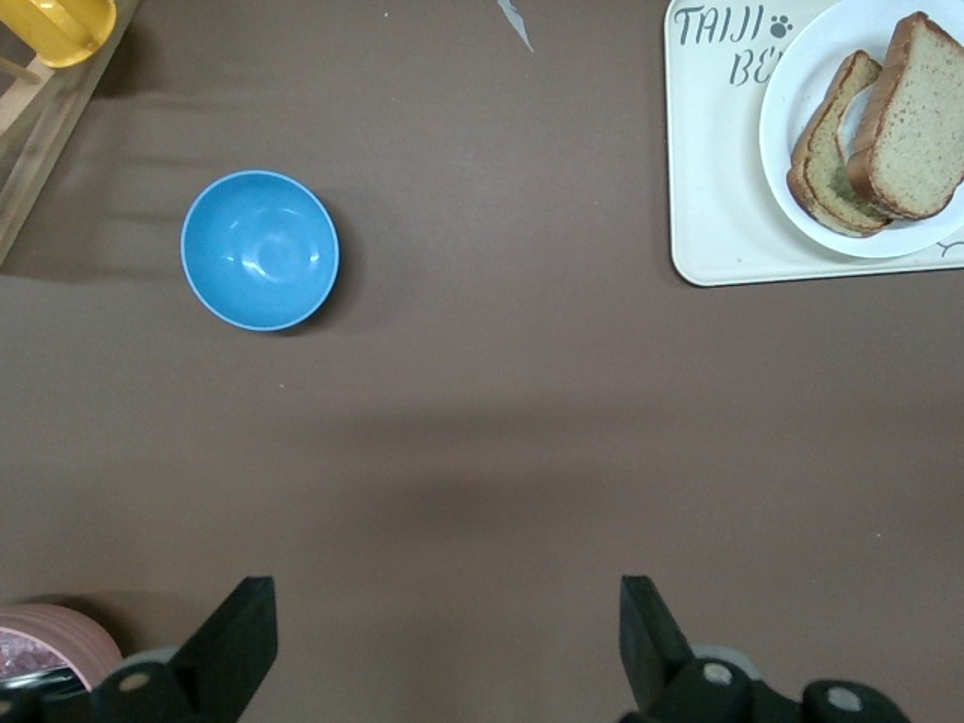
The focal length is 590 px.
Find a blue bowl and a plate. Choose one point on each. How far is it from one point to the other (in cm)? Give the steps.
Blue bowl: at (259, 240), depth ≈ 53.0 cm
Plate: at (851, 26), depth ≈ 51.9 cm
Gap across the image ≈ 56.7 cm
Depth gap = 53.0 - 51.9 = 1.1 cm
Straight-line distance = √(gap across the image² + depth gap²) = √(56.7² + 1.1²) = 56.7 cm
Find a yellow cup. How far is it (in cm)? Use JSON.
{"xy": [65, 30], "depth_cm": 44.0}
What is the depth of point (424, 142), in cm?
53.2
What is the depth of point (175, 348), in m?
0.556
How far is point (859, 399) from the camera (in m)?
0.567
